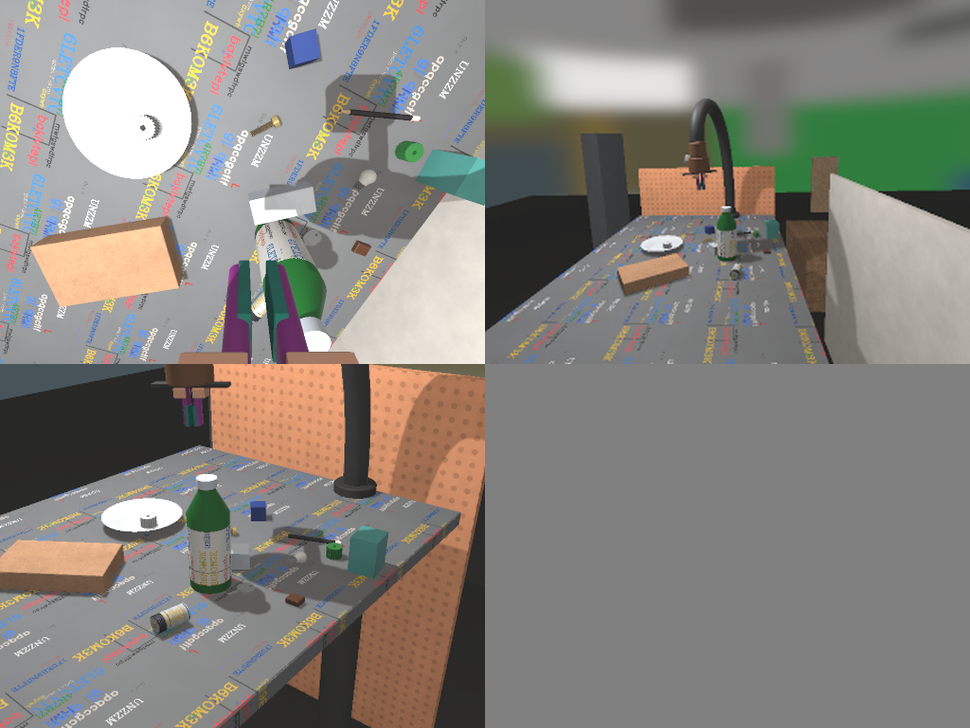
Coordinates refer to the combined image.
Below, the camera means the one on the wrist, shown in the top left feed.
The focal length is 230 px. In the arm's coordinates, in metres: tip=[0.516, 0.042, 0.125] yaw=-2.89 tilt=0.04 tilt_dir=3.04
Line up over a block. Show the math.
Block: pixel (282, 202)
Spot straight below the gripper: (241, 170)
Gap right in the image ≈ 0.053 m
Gap up in the image ≈ -0.037 m
Image right, in the arm's axes = (cos(yaw), sin(yaw)) = (cos(-2.89), sin(-2.89)) = (-0.969, -0.249)
Image up, in the arm's axes = (-sin(yaw), cos(yaw)) = (0.249, -0.969)
Move = gap right * image right + gap up * image up = 0.053 * (-0.969, -0.249) + (-0.037) * (0.249, -0.969) = (-0.061, 0.023) m
Target = tip + move = (0.516, 0.042) + (-0.061, 0.023) = (0.455, 0.065) m
Distance to move = sqrt((-0.061)^2 + 0.023^2) = 0.065 m
Lined up to begin with (within 0.02 m)? 0.065 >= 0.02, so no
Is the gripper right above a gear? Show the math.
Gear: pixel (140, 128)
Spot straight below the gripper: (241, 170)
Gap right in the image ≈ -0.123 m
Gap up in the image ≈ 0.060 m
Image right, in the arm's axes = (cos(yaw), sin(yaw)) = (cos(-2.89), sin(-2.89)) = (-0.969, -0.249)
Image up, in the arm's axes = (-sin(yaw), cos(yaw)) = (0.249, -0.969)
Move = gap right * image right + gap up * image up = -0.123 * (-0.969, -0.249) + 0.060 * (0.249, -0.969) = (0.134, -0.028) m
Target = tip + move = (0.516, 0.042) + (0.134, -0.028) = (0.650, 0.014) m
Distance to move = sqrt(0.134^2 + (-0.028)^2) = 0.137 m
Lined up (within 0.02 m)? 0.137 >= 0.02, so no
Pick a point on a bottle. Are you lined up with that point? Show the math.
Bottle: pixel (300, 275)
Spot straight below the gripper: (241, 170)
Gap right in the image ≈ 0.053 m
Gap up in the image ≈ -0.076 m
Image right, in the arm's axes = (cos(yaw), sin(yaw)) = (cos(-2.89), sin(-2.89)) = (-0.969, -0.249)
Image up, in the arm's axes = (-sin(yaw), cos(yaw)) = (0.249, -0.969)
Move = gap right * image right + gap up * image up = 0.053 * (-0.969, -0.249) + (-0.076) * (0.249, -0.969) = (-0.070, 0.060) m
Target = tip + move = (0.516, 0.042) + (-0.070, 0.060) = (0.446, 0.102) m
Distance to move = sqrt((-0.070)^2 + 0.060^2) = 0.092 m
Lined up (within 0.02 m)? 0.092 >= 0.02, so no
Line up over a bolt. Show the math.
Bolt: pixel (266, 126)
Spot straight below the gripper: (241, 170)
Gap right in the image ≈ 0.033 m
Gap up in the image ≈ 0.060 m
Image right, in the arm's axes = (cos(yaw), sin(yaw)) = (cos(-2.89), sin(-2.89)) = (-0.969, -0.249)
Image up, in the arm's axes = (-sin(yaw), cos(yaw)) = (0.249, -0.969)
Move = gap right * image right + gap up * image up = 0.033 * (-0.969, -0.249) + 0.060 * (0.249, -0.969) = (-0.017, -0.066) m
Target = tip + move = (0.516, 0.042) + (-0.017, -0.066) = (0.499, -0.024) m
Distance to move = sqrt((-0.017)^2 + (-0.066)^2) = 0.068 m
Lined up to begin with (within 0.02 m)? 0.068 >= 0.02, so no
